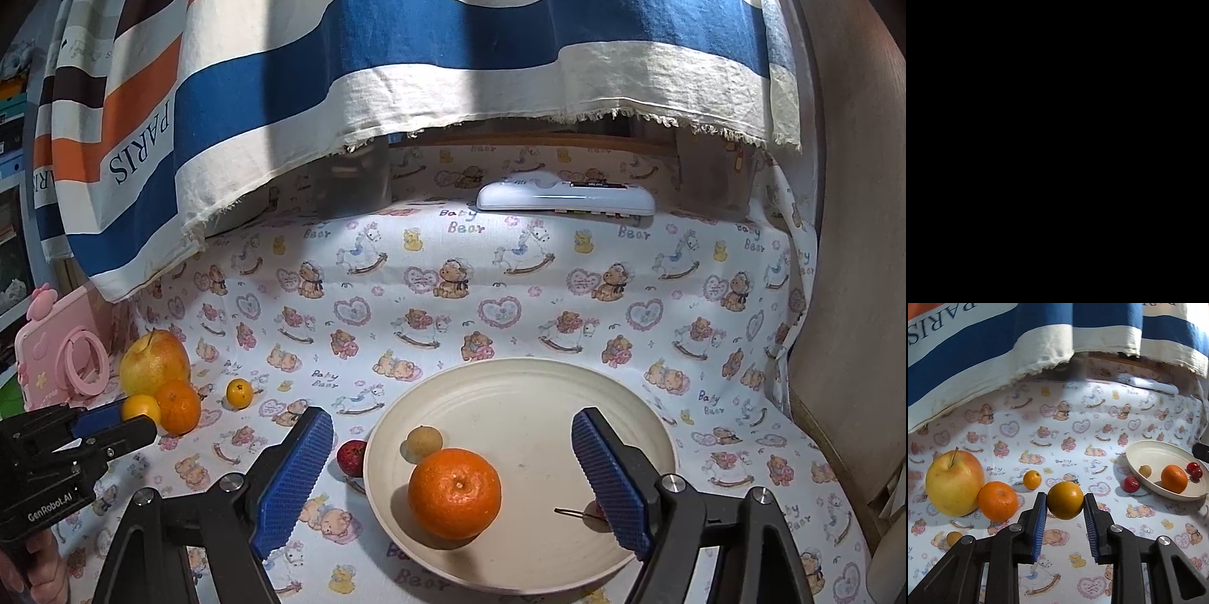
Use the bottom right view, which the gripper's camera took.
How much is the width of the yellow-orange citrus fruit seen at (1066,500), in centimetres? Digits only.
2.7

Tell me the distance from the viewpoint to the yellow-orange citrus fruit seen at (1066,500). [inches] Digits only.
4.2

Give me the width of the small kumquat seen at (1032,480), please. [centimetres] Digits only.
2.9

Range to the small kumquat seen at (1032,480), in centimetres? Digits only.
23.0

